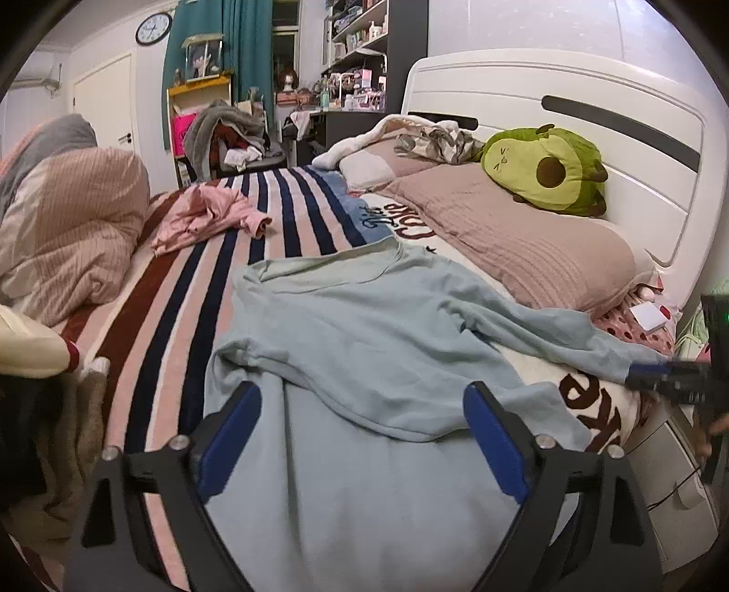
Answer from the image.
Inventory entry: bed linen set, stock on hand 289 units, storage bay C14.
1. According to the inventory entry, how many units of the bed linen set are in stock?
The inventory entry lists 289 units in stock.
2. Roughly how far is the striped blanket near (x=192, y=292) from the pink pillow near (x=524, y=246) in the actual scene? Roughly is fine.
550 mm
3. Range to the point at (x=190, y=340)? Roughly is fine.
311 mm
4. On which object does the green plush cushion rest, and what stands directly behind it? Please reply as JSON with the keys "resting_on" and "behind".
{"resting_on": "pink pillow", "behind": "white headboard"}
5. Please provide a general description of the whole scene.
The photo shows a lived-in bedroom with a bed covered in striped bedding, on which a pale blue-grey long-sleeved garment is spread out in front of the gripper. Pillows and a green plush cushion rest near a white headboard, and a pink garment lies farther back on the bed. In the background there are a white door, a round wall clock, a teal curtain, a chair piled with clothes and shelves filled with small items.
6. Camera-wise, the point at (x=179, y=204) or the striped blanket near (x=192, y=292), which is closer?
the striped blanket near (x=192, y=292)
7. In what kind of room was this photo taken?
The photo was taken in a bedroom.
